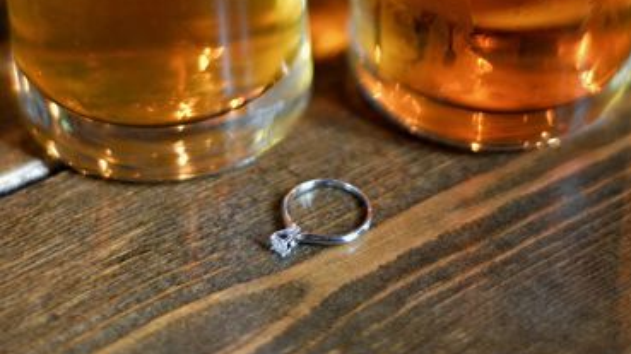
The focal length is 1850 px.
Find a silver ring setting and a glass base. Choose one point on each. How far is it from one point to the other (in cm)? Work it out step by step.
Silver ring setting: at (312, 238), depth ≈ 39.2 cm
Glass base: at (166, 142), depth ≈ 40.1 cm
Difference across the image ≈ 3.8 cm
Depth difference = 40.1 − 39.2 = 0.9 cm
Distance = √(difference across the image² + depth difference²) = √(3.8² + 0.9²) = 3.9 cm
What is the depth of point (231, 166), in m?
0.409
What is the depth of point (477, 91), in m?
0.410
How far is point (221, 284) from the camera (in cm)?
38.1
